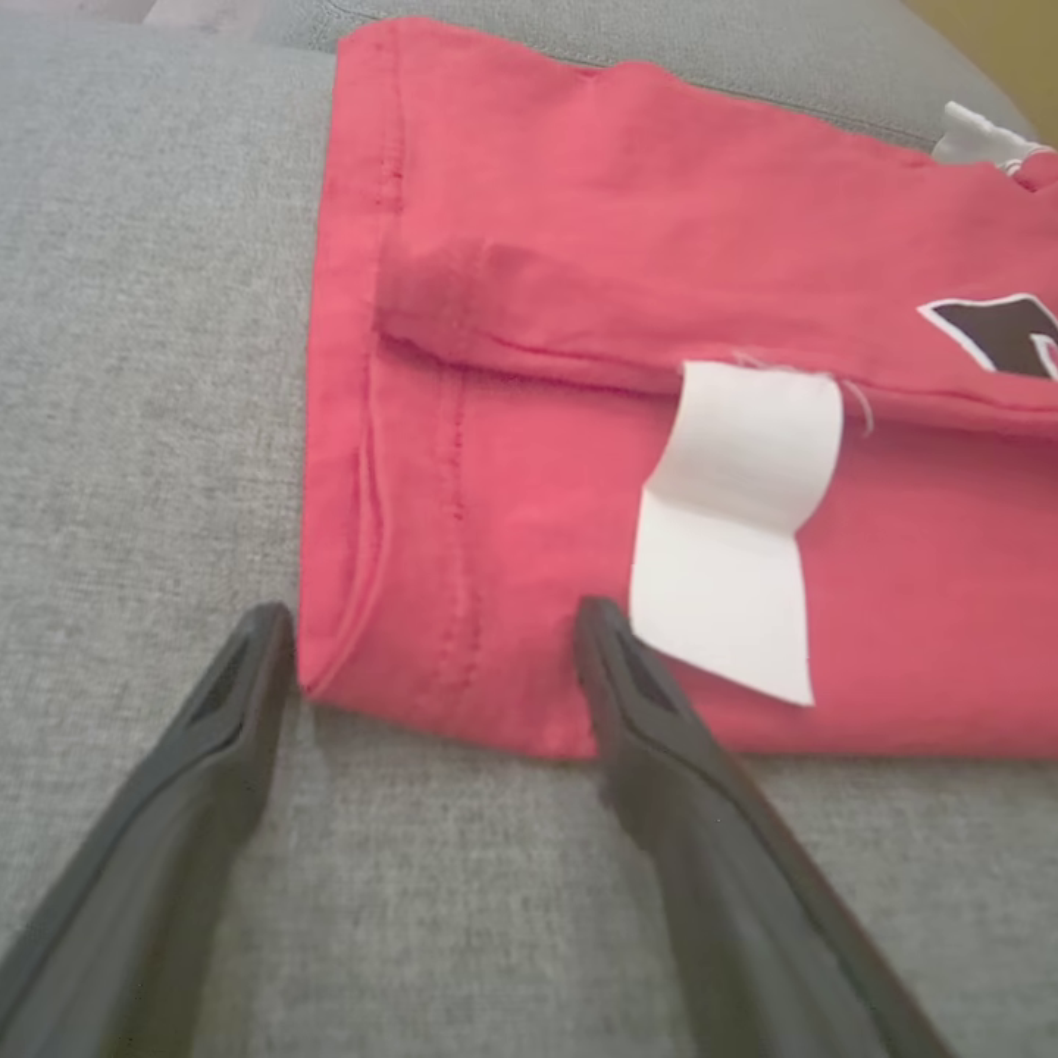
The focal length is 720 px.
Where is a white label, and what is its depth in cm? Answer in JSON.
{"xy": [739, 531], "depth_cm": 11.4}
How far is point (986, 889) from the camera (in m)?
0.093
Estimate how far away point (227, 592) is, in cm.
10.1
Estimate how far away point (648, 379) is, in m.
0.125
